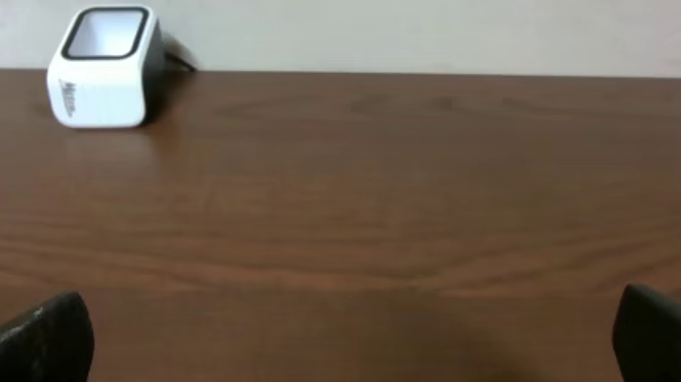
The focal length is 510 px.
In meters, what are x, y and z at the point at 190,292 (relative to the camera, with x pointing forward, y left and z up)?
(0.319, 0.091, -0.062)

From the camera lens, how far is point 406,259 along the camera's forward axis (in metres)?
0.340

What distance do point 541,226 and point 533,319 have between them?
8.8cm

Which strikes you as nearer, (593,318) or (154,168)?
(593,318)

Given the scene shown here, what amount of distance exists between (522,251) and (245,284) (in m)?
0.182

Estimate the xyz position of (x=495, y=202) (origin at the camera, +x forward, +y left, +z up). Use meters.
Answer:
(0.387, -0.117, -0.009)

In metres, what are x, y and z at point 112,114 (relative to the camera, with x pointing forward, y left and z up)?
(0.476, 0.212, 0.072)

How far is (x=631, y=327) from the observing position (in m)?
0.091

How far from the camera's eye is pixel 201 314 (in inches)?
12.02

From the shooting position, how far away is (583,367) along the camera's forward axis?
27.4 cm

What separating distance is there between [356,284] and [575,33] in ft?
1.356

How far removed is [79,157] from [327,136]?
0.712 feet

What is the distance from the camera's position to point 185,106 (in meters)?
0.522

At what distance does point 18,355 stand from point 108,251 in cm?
29.5

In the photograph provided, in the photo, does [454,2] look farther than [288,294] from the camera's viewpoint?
Yes

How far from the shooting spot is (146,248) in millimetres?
351

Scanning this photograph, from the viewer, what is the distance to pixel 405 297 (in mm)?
313

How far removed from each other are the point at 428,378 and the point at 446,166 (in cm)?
20.1

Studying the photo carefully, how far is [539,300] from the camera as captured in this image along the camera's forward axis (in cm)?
31.0

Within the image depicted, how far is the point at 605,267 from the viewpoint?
331 millimetres

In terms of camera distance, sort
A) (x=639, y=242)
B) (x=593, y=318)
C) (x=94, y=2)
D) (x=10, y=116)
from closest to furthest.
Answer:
(x=593, y=318) < (x=639, y=242) < (x=10, y=116) < (x=94, y=2)

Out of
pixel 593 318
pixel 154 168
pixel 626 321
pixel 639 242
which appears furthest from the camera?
pixel 154 168

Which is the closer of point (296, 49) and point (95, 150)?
point (95, 150)
